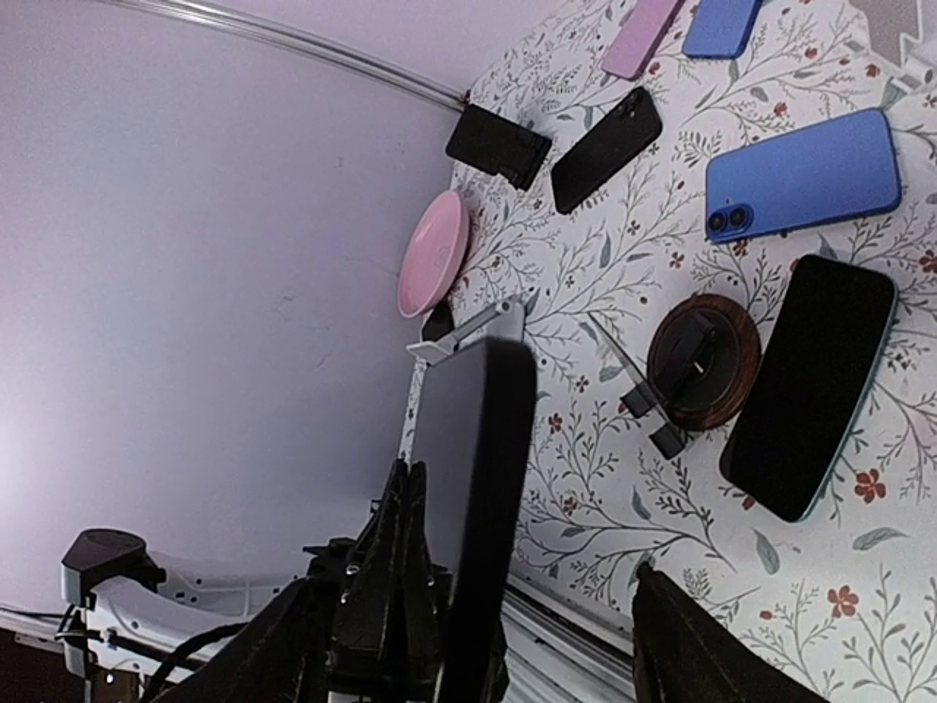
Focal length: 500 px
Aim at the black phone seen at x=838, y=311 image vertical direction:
Up
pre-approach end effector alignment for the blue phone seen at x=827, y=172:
22 centimetres to the right; 8 centimetres up
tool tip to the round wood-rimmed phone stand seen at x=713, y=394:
25 centimetres
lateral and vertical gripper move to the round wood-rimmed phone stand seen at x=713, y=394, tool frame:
15 centimetres to the right; 6 centimetres down
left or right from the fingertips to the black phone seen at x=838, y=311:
Right
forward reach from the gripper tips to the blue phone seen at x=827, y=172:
20 centimetres
